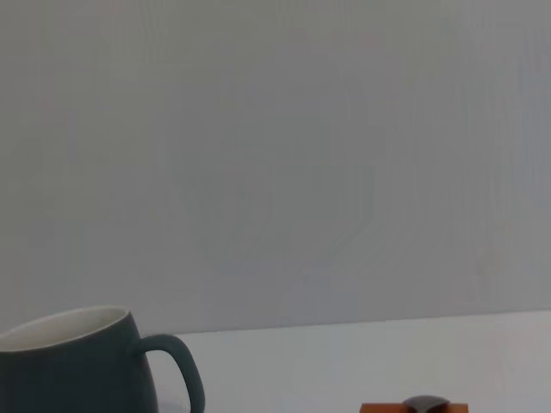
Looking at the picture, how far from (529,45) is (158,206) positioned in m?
0.38

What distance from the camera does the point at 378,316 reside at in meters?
0.52

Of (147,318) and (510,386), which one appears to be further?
(147,318)

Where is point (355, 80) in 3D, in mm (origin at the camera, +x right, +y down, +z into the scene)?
(68, -118, 483)

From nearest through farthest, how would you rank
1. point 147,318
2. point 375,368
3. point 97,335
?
1. point 97,335
2. point 375,368
3. point 147,318

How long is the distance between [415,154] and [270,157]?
0.14 meters

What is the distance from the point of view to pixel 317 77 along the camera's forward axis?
48.7 cm

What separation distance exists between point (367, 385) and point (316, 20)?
317mm

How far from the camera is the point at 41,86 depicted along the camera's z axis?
0.53 m

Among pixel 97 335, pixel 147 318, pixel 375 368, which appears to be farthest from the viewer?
pixel 147 318

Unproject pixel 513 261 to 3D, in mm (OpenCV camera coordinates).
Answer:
(218, 51, 494)

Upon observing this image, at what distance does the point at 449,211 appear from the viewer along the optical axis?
19.48 inches

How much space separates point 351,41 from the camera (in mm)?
476

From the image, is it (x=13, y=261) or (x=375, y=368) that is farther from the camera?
(x=13, y=261)

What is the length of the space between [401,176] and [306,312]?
0.17 m

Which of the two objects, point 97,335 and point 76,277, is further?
point 76,277

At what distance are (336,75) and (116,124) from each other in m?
0.22

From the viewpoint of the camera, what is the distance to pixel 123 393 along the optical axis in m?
0.31

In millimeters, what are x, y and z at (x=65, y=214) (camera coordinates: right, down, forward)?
(-227, 7, 552)

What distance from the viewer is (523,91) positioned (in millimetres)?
467

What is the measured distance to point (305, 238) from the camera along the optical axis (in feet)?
1.71

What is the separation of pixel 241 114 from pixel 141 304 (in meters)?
0.23

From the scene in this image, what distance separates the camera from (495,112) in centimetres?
47.3
